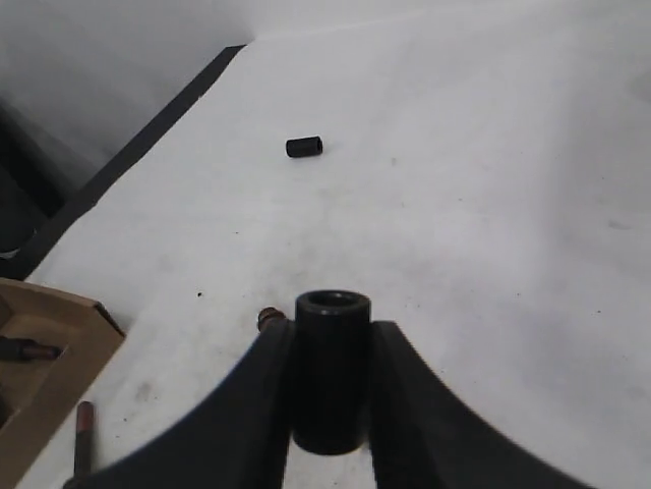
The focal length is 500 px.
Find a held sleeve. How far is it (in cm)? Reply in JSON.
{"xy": [331, 382], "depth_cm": 10.7}
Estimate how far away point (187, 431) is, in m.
0.071
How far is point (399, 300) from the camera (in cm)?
33.2
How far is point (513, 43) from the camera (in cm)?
53.2
